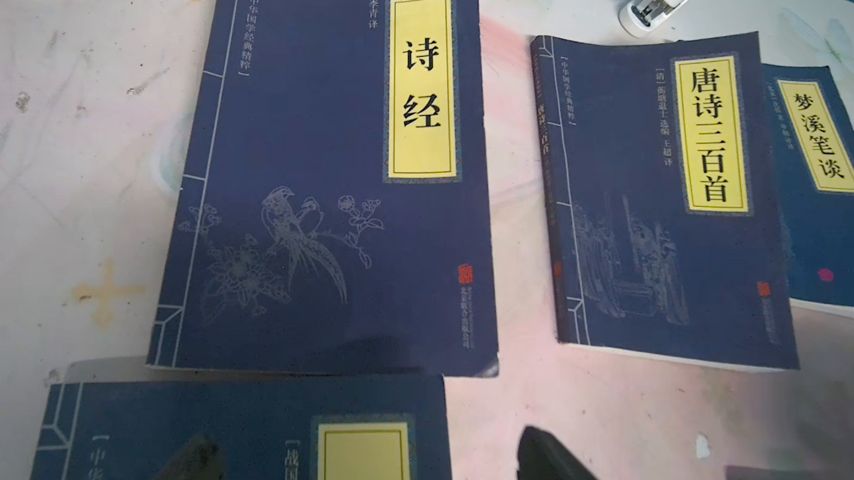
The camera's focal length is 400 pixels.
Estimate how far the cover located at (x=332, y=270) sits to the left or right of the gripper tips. Left by 1.5 cm.
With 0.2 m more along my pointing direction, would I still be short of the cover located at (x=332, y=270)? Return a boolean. False
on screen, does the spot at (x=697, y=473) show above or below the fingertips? Below.
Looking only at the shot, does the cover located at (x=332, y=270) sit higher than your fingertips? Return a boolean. True.
